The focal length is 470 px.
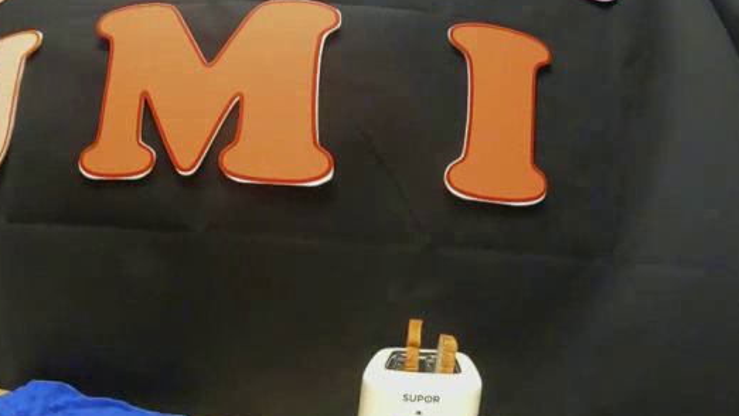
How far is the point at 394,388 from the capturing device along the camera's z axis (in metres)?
0.37

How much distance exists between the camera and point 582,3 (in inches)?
24.78

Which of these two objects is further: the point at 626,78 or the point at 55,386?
the point at 626,78

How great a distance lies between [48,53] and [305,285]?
1.863 ft

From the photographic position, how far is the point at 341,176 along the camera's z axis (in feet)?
1.91

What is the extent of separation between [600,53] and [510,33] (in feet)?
0.52

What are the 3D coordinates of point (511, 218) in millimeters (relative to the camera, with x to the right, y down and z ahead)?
(191, 11, 588)

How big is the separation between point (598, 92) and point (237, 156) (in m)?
0.54

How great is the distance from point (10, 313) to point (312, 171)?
50.8 cm

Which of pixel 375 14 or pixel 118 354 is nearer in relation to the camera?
pixel 118 354

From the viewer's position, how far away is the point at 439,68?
0.60 meters

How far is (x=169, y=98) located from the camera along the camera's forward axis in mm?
565

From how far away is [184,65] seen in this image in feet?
1.88

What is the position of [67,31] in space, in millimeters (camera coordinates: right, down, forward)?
(-442, -340, 548)

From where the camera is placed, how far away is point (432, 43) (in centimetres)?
60.4

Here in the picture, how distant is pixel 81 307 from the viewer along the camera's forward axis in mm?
527

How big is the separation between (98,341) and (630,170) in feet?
2.70

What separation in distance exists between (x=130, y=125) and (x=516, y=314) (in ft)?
1.97

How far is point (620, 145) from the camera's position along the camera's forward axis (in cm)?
60.0

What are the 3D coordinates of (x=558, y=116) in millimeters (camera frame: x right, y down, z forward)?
(273, -153, 600)
